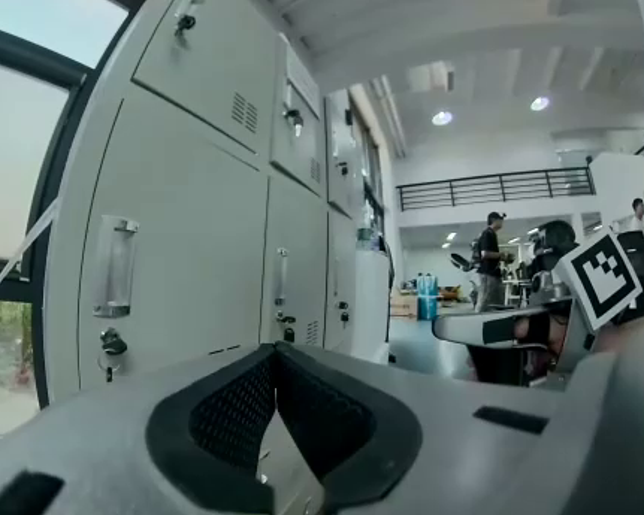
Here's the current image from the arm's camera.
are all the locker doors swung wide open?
No, the locker doors are shut.
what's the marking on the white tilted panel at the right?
a black and white square fiducial-style pattern
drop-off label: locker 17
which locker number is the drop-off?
locker 17
How far away does the lockers near (184, 241) sit from the point where this was shot? Use metres.
0.254 m
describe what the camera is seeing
A gripper with dark textured fingers is in front of pale grey lockers with keys in their locks, with people and equipment in a large white room behind.
